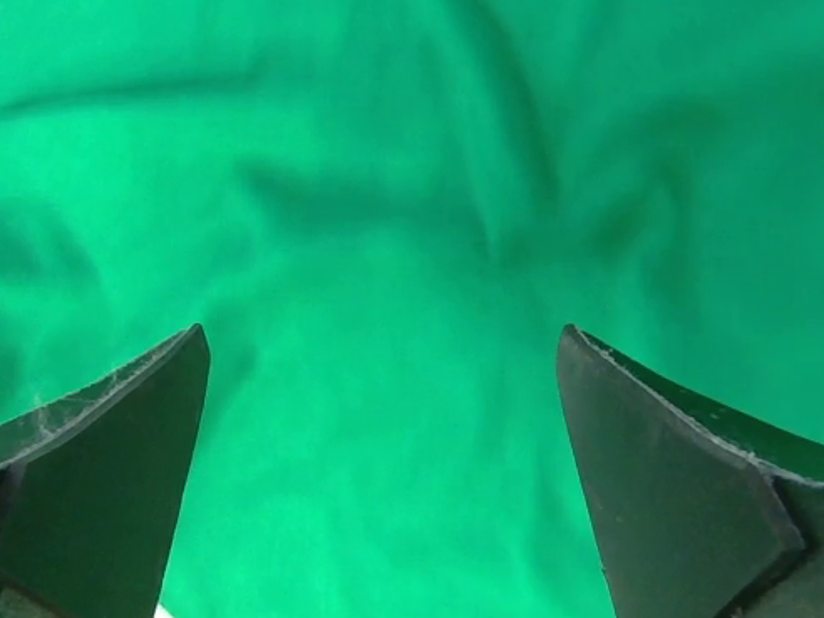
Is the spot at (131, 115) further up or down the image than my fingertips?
up
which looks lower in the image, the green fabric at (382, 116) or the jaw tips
the jaw tips
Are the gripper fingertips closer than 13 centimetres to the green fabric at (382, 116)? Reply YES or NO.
YES
